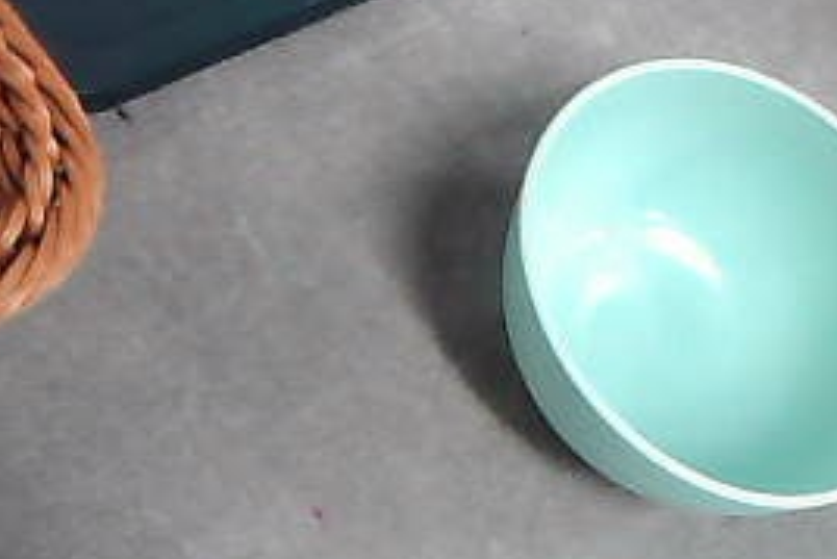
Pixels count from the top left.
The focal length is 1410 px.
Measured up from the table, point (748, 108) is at 48mm.
